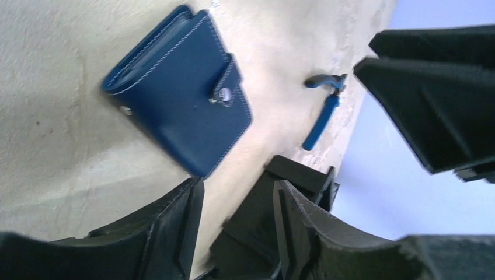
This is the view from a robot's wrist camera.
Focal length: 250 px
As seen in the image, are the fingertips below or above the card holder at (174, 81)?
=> In the image, the fingertips are below the card holder at (174, 81).
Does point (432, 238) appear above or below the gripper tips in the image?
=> Point (432, 238) appears below the gripper tips in the image.
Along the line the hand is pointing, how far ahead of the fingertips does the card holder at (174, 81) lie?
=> 4.4 centimetres forward.
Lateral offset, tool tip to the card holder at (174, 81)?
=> That's 3.8 centimetres left.
